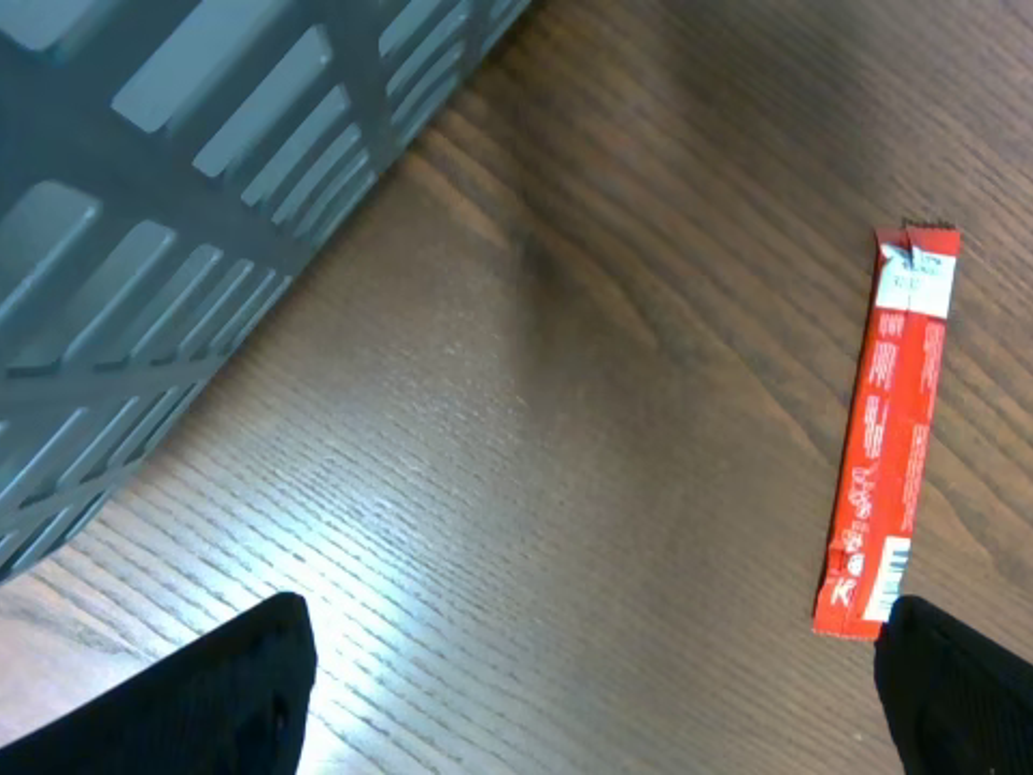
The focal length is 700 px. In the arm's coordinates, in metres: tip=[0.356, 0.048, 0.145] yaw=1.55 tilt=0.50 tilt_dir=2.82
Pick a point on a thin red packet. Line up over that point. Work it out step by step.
Thin red packet: at (917, 250)
Spot straight below the gripper: (516, 490)
Error right in the picture: about 0.148 m
Error up in the picture: about 0.089 m
Picture right, in the arm's axes = (cos(yaw), sin(yaw)) = (cos(1.55), sin(1.55)) = (0.021, 1.000)
Picture up, in the arm's axes = (-sin(yaw), cos(yaw)) = (-1.000, 0.021)
Move = error right * picture right + error up * picture up = 0.148 * (0.021, 1.000) + 0.089 * (-1.000, 0.021) = (-0.086, 0.150) m
Target = tip + move = (0.356, 0.048) + (-0.086, 0.150) = (0.270, 0.198) m
Distance to move = sqrt((-0.086)^2 + 0.150^2) = 0.173 m
Lined up to begin with (within 0.02 m)? 0.173 >= 0.02, so no
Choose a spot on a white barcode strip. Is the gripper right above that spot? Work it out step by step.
White barcode strip: at (898, 545)
Spot straight below the gripper: (516, 490)
Error right in the picture: about 0.140 m
Error up in the picture: about -0.021 m
Picture right, in the arm's axes = (cos(yaw), sin(yaw)) = (cos(1.55), sin(1.55)) = (0.021, 1.000)
Picture up, in the arm's axes = (-sin(yaw), cos(yaw)) = (-1.000, 0.021)
Move = error right * picture right + error up * picture up = 0.140 * (0.021, 1.000) + (-0.021) * (-1.000, 0.021) = (0.024, 0.140) m
Target = tip + move = (0.356, 0.048) + (0.024, 0.140) = (0.380, 0.188) m
Distance to move = sqrt(0.024^2 + 0.140^2) = 0.142 m
Lined up (within 0.02 m)? 0.142 >= 0.02, so no
